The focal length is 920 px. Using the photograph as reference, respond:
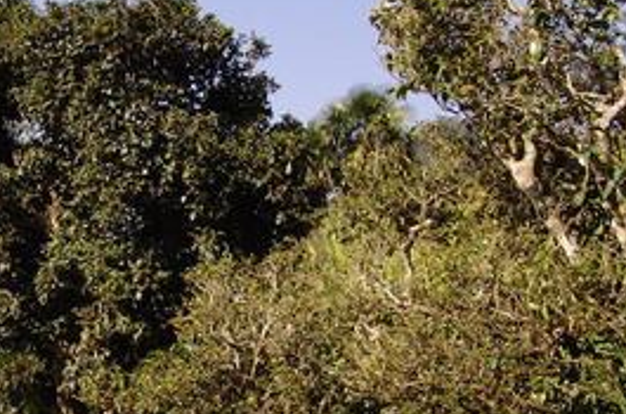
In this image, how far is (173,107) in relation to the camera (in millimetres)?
10830

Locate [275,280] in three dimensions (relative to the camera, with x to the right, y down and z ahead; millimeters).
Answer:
(-383, 708, 9074)

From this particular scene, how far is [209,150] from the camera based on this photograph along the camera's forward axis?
10.4 meters

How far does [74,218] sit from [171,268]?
1280mm

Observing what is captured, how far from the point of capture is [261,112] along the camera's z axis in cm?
1202

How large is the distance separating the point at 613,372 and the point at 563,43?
266 centimetres

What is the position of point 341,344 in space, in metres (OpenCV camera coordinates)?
(0.22, 1.15, 8.03)

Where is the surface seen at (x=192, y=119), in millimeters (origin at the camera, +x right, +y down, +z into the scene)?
(-1406, -1019, 10613)

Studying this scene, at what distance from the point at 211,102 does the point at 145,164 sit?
6.07ft

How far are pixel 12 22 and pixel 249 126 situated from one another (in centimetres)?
329

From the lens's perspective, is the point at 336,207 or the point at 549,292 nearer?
the point at 549,292

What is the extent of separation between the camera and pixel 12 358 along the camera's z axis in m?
10.7

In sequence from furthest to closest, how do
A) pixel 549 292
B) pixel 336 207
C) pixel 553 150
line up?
pixel 336 207 → pixel 553 150 → pixel 549 292

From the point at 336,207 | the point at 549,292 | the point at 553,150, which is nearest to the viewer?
the point at 549,292

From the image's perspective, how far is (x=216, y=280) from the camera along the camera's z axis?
9.08 m

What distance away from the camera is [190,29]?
1135 centimetres

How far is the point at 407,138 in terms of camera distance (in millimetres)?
10526

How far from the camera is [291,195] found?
11.0 m

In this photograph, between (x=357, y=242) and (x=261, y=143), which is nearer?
(x=357, y=242)

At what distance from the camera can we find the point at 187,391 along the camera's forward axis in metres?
8.61

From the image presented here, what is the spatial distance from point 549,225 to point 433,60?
1662 mm

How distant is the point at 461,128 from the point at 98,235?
4236 mm

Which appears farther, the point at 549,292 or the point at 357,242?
the point at 357,242
